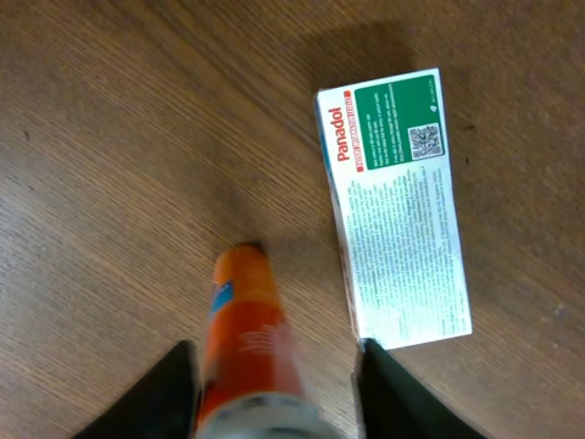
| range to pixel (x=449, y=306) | 0.182 metres |
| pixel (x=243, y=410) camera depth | 0.070 metres |
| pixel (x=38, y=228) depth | 0.193 metres |
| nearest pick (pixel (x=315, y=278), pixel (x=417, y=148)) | Pixel (x=417, y=148) |
